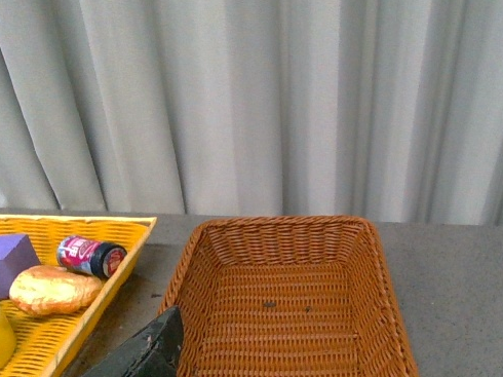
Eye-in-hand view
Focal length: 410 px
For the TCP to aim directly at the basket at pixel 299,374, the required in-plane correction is two centimetres left and twenty-six centimetres down.
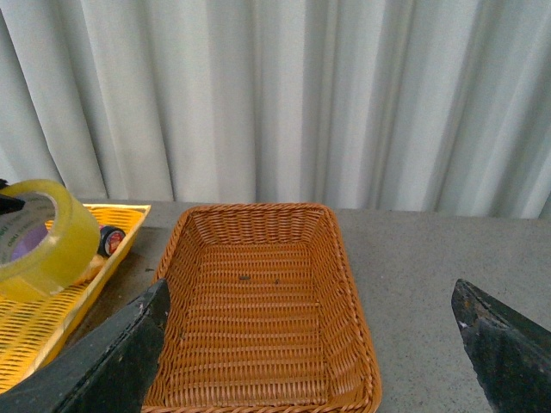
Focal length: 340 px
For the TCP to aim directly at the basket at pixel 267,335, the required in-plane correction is two centimetres left and twenty-six centimetres down.
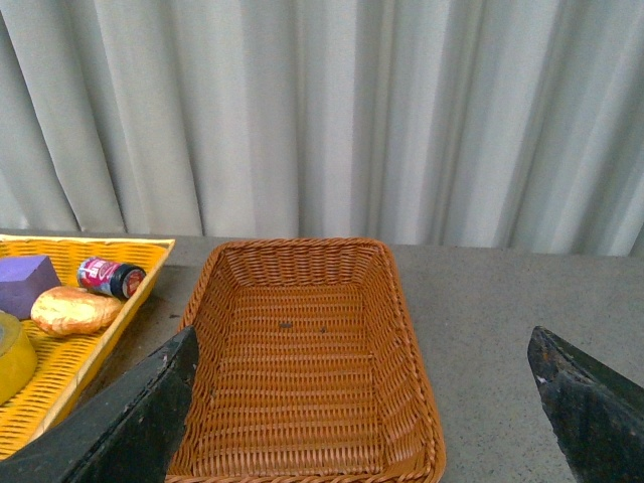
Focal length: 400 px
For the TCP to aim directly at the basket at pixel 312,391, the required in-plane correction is two centimetres left and twenty-six centimetres down.
